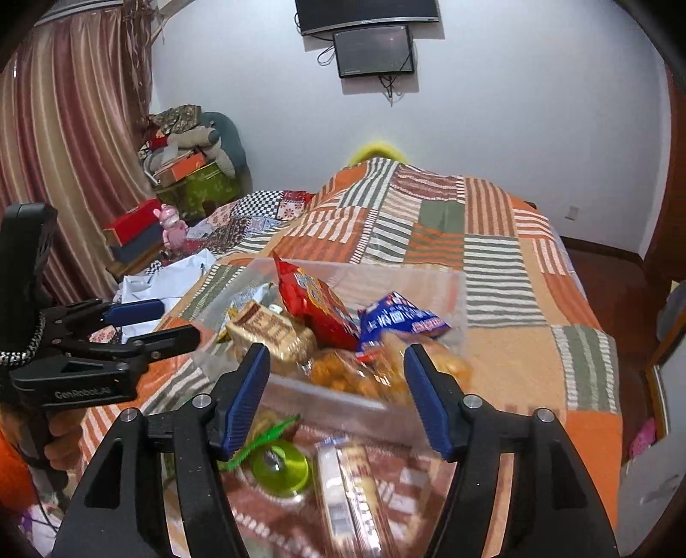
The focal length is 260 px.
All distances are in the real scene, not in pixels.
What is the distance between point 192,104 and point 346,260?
191.2 centimetres

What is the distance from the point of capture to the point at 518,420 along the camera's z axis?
0.063 meters

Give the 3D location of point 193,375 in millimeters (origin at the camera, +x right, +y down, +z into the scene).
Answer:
(-176, 112, 280)

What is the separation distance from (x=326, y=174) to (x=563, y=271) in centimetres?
145.3

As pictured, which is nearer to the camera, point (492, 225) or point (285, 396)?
point (285, 396)

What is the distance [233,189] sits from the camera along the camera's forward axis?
1.619 m

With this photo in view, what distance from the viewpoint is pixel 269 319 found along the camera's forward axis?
0.729ft

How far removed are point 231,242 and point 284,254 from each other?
0.586 meters

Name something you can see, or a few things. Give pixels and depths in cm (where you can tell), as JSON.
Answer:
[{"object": "striped curtain", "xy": [64, 150]}, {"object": "long biscuit pack", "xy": [352, 494], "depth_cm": 14.1}, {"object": "pink toy", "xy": [172, 228], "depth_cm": 94.1}, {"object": "red packet", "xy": [317, 305], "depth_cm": 21.8}, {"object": "tan biscuit pack", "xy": [275, 335], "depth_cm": 21.0}, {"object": "blue packet", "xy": [399, 322], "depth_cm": 22.6}]

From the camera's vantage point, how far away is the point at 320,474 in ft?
0.518

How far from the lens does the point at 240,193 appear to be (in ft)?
5.649

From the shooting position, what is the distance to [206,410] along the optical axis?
0.227ft

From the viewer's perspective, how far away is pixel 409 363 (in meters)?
0.107

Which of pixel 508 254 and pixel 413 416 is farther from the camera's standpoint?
pixel 508 254

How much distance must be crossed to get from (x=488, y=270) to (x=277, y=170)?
5.130ft

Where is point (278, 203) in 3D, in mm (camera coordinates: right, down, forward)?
(-228, -326, 1014)

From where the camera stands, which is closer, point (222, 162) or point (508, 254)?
point (508, 254)

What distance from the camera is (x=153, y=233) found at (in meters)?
0.961
